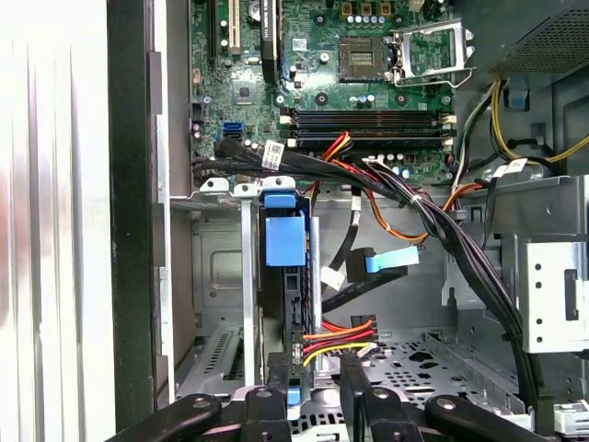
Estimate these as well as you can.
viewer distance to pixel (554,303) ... 20 centimetres
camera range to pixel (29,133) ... 34 centimetres
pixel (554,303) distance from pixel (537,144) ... 22 centimetres
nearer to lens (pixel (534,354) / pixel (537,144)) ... pixel (534,354)
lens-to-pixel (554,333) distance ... 20 centimetres
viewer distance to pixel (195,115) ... 32 centimetres
